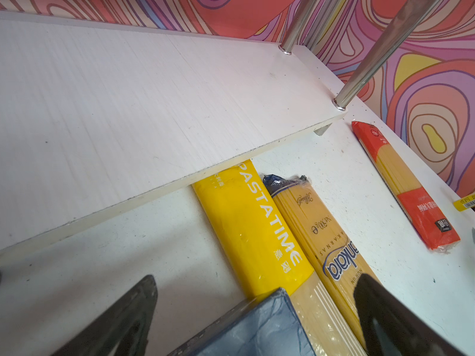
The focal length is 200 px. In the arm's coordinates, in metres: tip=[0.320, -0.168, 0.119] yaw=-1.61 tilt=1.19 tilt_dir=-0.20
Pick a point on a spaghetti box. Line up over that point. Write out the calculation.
Spaghetti box: pixel (259, 328)
Where the gripper would land: (203, 318)
Gap right in the picture ≈ 0.019 m
Gap up in the picture ≈ -0.010 m
Picture right, in the arm's axes = (cos(yaw), sin(yaw)) = (cos(-1.61), sin(-1.61)) = (-0.039, -0.999)
Picture up, in the arm's axes = (-sin(yaw), cos(yaw)) = (0.999, -0.039)
Move = gap right * picture right + gap up * picture up = 0.019 * (-0.039, -0.999) + (-0.010) * (0.999, -0.039) = (-0.011, -0.019) m
New position = tip + move = (0.320, -0.168) + (-0.011, -0.019) = (0.309, -0.187) m
Distance to move = sqrt((-0.011)^2 + (-0.019)^2) = 0.022 m
Lined up before the move (within 0.02 m)? 0.022 >= 0.02, so no
